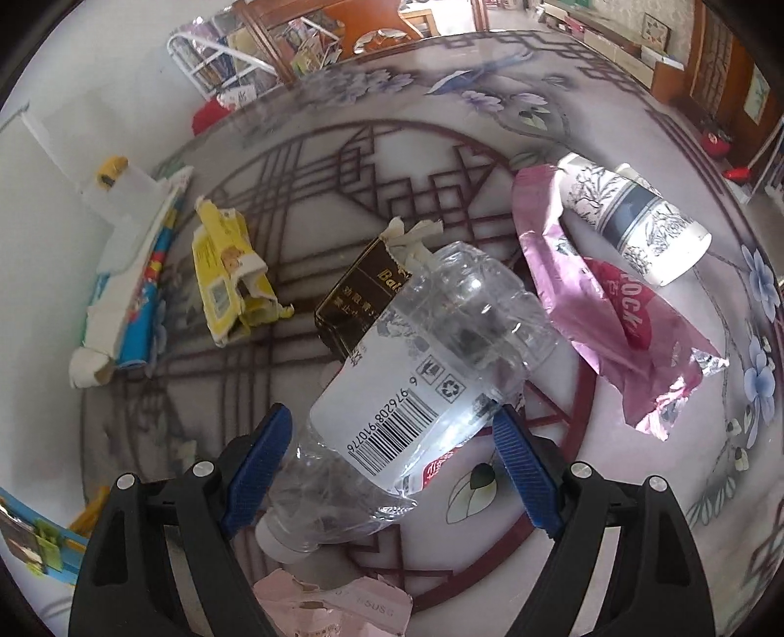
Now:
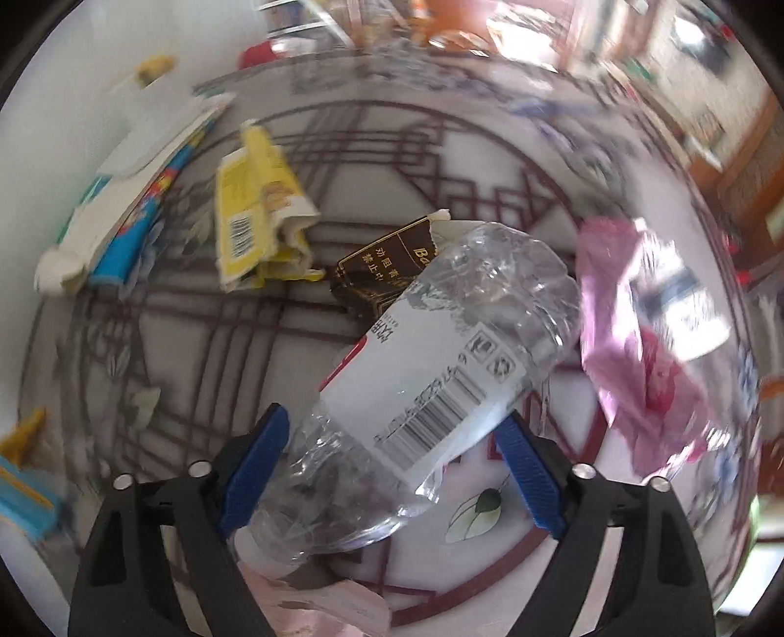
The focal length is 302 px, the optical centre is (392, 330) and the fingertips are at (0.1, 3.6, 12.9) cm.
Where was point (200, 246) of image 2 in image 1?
[198, 313]
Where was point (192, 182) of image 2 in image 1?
[179, 258]
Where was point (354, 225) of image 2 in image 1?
[313, 257]
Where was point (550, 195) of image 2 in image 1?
[486, 161]
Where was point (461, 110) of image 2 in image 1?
[388, 111]
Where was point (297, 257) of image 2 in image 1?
[267, 302]
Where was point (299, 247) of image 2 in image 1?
[264, 295]
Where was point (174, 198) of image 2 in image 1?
[168, 277]
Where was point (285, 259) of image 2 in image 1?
[258, 307]
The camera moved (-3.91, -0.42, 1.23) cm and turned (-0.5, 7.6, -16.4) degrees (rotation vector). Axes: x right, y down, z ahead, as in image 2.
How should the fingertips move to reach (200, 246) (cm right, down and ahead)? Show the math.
Match in image 1: (198, 313)
Lens distortion: large, but it has little effect on this depth
With the camera's turn undone = (198, 313) rotated by (0.5, -7.6, 16.4) degrees = (151, 243)
Parallax in x = 151 − 200 = -49 px
Pixels from centre = 151 − 392 = -241 px
Depth = (focal length × move right − pixels from centre × move ahead) ÷ parallax = (302 × (-3.91) − (-241) × 1.23) ÷ (-49) = (-1180.82 − (-296.43)) ÷ (-49) = -884.39 ÷ (-49) = 18.0 cm
Right of the camera ≈ -13.9 cm
Down from the camera ≈ -6.1 cm
From the fingertips = (right, down, depth) − fingertips = (-13.9, -6.1, 18.0) − (0.1, 3.6, 12.9) = (-14.0, -9.7, 5.1) cm
Between the fingers? no
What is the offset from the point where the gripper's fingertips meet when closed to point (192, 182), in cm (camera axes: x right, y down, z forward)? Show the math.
Match in image 1: (179, 258)
Lens distortion: too large to triangulate
Depth ≈ 20.9 cm
Right of the camera ≈ -18.6 cm
Down from the camera ≈ -13.8 cm
From the fingertips = (right, down, depth) − fingertips = (-18.6, -13.8, 20.9) − (0.1, 3.6, 12.9) = (-18.7, -17.4, 8.0) cm
Between the fingers? no
